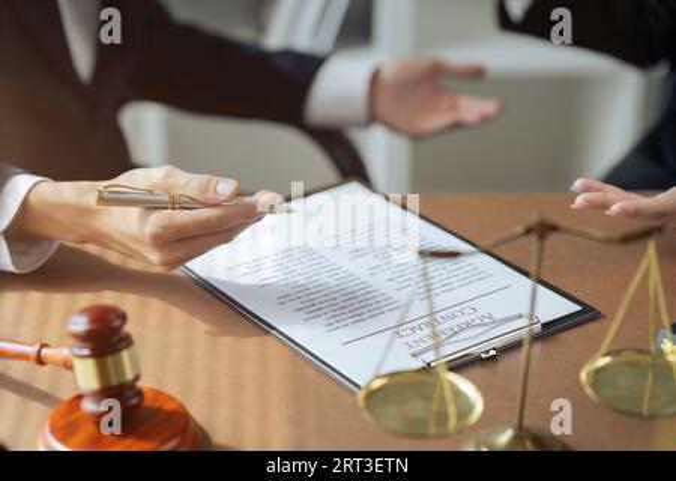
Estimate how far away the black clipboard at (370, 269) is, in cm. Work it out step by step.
Opposite edges: (186, 266), (599, 316)
Real size ≈ 35.7 cm
Size in the image = sqrt((599 - 186)^2 + (316 - 266)^2) = 416 px
Focal length ≈ 980 px
Depth = focal length * real size / size in the image = 980 * 35.7 / 416 = 84.1 cm
